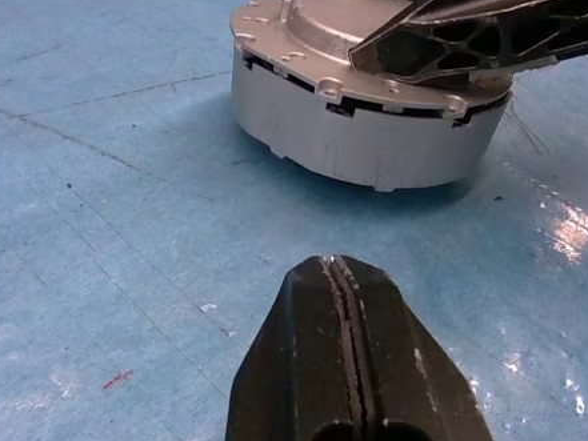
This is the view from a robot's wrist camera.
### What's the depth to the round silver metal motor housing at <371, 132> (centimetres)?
About 14.8 centimetres from the camera.

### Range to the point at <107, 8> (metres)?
Approximately 0.260 metres.

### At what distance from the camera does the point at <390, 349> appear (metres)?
About 0.069 metres from the camera.

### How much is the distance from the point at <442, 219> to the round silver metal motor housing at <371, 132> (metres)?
Approximately 0.046 metres.

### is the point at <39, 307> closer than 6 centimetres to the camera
No

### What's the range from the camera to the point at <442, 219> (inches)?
About 6.9 inches from the camera.

